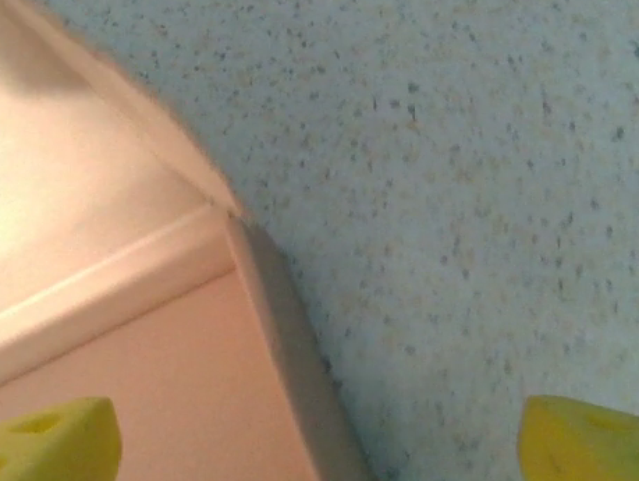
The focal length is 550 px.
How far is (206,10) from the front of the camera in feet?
0.78

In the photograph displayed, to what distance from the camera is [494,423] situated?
0.559 feet

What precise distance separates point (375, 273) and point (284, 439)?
63 millimetres

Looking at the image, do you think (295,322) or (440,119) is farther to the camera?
(440,119)

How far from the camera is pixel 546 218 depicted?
18.2cm

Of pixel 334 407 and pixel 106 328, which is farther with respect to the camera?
pixel 106 328

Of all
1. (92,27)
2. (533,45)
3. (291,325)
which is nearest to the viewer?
(291,325)

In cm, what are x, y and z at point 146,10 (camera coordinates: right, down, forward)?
(-7.9, -10.6, 24.4)

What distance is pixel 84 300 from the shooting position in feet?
0.63

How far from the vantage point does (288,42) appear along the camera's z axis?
0.728 feet

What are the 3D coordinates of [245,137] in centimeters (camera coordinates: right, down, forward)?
(-2.9, -4.1, 21.6)

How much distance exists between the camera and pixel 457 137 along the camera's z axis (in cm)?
19.6

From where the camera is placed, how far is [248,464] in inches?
7.20

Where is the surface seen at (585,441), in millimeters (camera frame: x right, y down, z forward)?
(35, 27, 74)

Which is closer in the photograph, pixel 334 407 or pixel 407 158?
pixel 334 407

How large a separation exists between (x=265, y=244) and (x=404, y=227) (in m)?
0.05

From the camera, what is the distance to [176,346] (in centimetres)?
19.8

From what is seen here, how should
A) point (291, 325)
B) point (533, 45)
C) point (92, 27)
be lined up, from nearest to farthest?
point (291, 325)
point (533, 45)
point (92, 27)

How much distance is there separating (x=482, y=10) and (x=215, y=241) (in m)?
0.13

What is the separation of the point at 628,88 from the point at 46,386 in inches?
9.22

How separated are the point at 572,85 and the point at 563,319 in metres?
0.08

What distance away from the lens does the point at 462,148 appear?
0.638ft

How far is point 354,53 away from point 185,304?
0.12m
